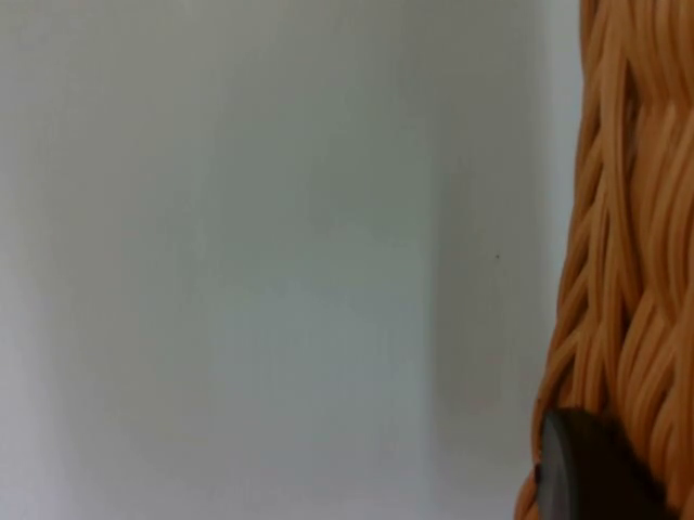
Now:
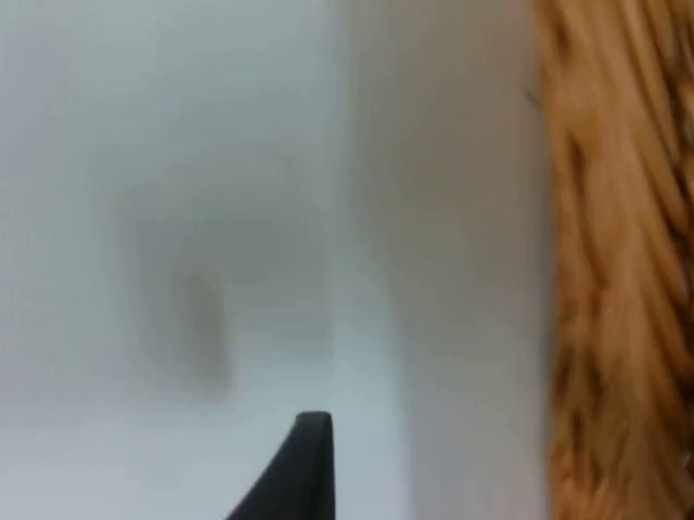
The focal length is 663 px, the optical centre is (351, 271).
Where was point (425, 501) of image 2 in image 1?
[472, 153]
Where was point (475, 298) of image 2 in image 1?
[511, 25]
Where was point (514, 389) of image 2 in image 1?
[531, 96]
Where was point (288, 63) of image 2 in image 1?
out of view
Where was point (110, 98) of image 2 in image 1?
out of view
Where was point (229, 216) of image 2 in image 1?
out of view
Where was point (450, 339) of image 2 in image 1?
[495, 48]
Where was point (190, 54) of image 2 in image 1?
out of view
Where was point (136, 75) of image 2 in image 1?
out of view
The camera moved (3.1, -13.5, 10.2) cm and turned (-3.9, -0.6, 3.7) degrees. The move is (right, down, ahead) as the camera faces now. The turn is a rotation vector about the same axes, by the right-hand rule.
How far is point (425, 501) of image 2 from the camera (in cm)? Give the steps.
Match in image 1: (472, 153)
Lens distortion: small
Without the rotation = (472, 153) rotated by (3.9, 0.6, -3.7) degrees = (472, 98)
Shift in y = 98 − 501 = -403 px
Pixels from centre = 98 − 271 = -173 px
Depth = (focal length × move down − pixels from centre × move ahead) / shift = (663 × (-13.5) − (-173) × 10.2) / (-403) = (-8950.5 − (-1764.6)) / (-403) = -7185.9 / (-403) = 17.8 cm
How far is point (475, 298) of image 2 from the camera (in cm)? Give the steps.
Match in image 1: (511, 25)
Lens distortion: small
Without the rotation = (511, 25) rotated by (3.9, 0.6, -3.7) degrees = (505, -39)
Shift in y = -39 − 298 = -337 px
Pixels from centre = -39 − 271 = -310 px
Depth = (focal length × move down − pixels from centre × move ahead) / shift = (663 × (-13.5) − (-310) × 10.2) / (-337) = (-8950.5 − (-3162)) / (-337) = -5788.5 / (-337) = 17.2 cm
